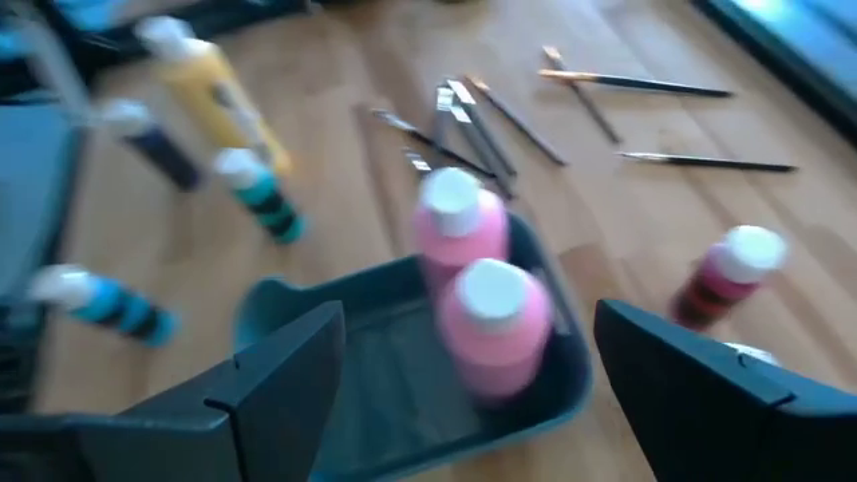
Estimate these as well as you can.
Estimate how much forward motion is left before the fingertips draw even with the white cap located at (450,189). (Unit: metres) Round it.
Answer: 0.10
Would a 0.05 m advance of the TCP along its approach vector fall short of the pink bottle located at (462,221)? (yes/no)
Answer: yes
